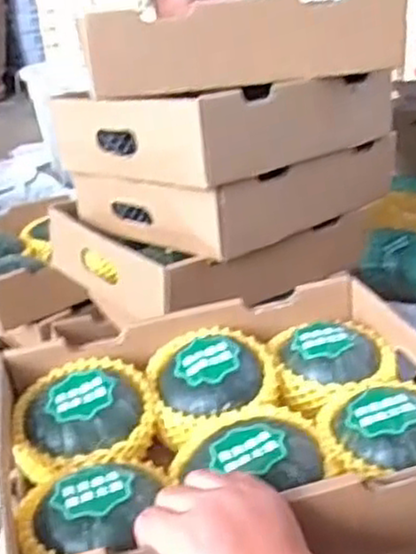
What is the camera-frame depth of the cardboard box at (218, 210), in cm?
91.0
